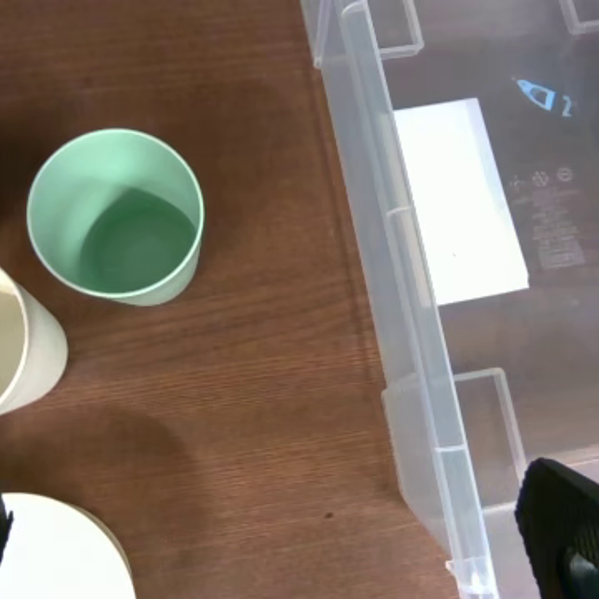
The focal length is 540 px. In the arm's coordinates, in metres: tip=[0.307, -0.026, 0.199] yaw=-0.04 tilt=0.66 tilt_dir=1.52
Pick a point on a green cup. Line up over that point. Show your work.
Green cup: pixel (117, 198)
Going straight down, the gripper lands at: (259, 439)
Error right in the image ≈ -0.080 m
Error up in the image ≈ 0.128 m
Image right, in the arm's axes = (cos(yaw), sin(yaw)) = (cos(-0.04), sin(-0.04)) = (0.999, -0.040)
Image up, in the arm's axes = (-sin(yaw), cos(yaw)) = (0.040, 0.999)
Move = error right × image right + error up × image up = -0.080 × (0.999, -0.040) + 0.128 × (0.040, 0.999) = (-0.075, 0.131) m
Goal = tip + move = (0.307, -0.026) + (-0.075, 0.131) = (0.232, 0.105) m
Distance to move = √((-0.075)² + 0.131²) = 0.151 m
Lined up to begin with (within 0.02 m)? 0.151 ≥ 0.02, so no
